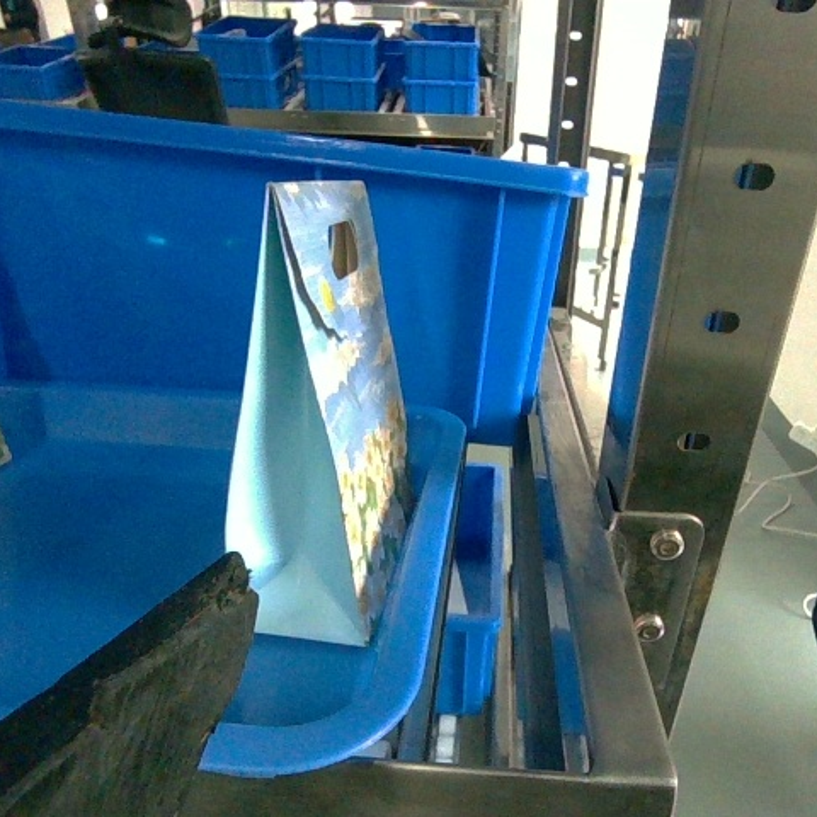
Would someone who claims the blue tray @ (48, 554) lies left of the image centre be mistaken?
No.
To set a cup down as far from the blue tray @ (48, 554) as possible, which side of the image should it go on, left or right?
Right.
